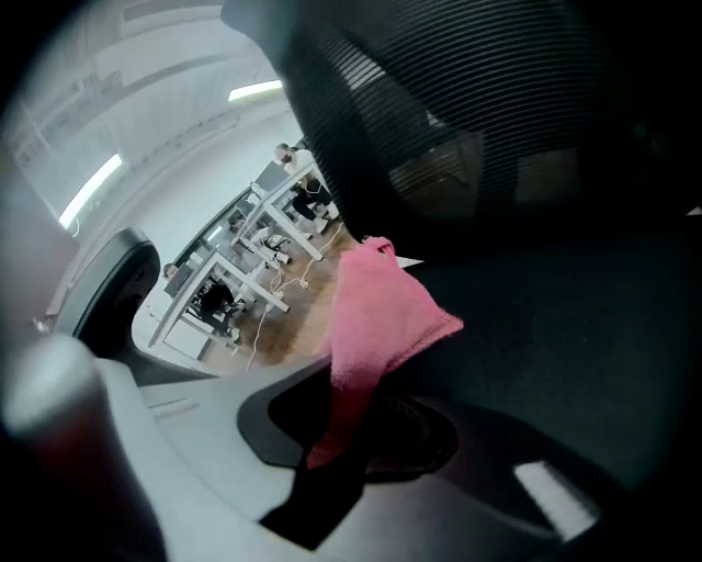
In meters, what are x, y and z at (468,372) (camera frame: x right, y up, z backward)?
(0.066, -0.053, -0.074)

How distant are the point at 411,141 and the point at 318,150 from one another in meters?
0.07

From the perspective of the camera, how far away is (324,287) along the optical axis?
1266mm

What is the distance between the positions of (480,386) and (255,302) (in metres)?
2.30

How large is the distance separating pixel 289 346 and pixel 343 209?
113.3cm

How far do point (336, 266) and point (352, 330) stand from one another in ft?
4.19

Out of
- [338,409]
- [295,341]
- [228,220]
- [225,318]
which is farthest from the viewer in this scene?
[228,220]

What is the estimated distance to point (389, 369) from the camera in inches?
3.36

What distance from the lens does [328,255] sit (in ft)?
5.09

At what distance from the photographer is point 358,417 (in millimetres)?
80

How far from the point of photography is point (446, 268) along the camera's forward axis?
5.19 inches

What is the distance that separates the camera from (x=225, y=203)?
2526mm

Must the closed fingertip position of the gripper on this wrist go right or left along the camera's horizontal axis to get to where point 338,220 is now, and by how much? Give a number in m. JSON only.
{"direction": "left", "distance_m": 0.164}

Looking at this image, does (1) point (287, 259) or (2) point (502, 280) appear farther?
(1) point (287, 259)

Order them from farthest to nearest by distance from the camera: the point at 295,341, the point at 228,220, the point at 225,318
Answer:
the point at 228,220, the point at 225,318, the point at 295,341

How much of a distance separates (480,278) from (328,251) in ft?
5.08

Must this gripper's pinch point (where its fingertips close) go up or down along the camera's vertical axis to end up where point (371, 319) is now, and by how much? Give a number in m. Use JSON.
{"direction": "up", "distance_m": 0.031}

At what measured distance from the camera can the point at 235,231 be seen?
246.6 cm

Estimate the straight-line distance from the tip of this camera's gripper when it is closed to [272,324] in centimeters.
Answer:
147.0

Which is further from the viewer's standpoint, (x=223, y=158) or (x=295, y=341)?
(x=223, y=158)

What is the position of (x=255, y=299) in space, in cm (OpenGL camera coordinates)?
(-129.5, -26.5, -201.9)

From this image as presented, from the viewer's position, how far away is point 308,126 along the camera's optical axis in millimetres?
102

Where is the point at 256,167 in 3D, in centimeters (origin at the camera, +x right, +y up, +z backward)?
(-192.9, 225.0, -268.4)

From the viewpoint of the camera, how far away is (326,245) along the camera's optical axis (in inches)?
67.95

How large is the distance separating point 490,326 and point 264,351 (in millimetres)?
1452

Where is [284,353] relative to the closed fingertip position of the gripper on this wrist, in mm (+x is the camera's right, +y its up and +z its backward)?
(-456, -461, -929)

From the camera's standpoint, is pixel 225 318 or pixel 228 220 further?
pixel 228 220
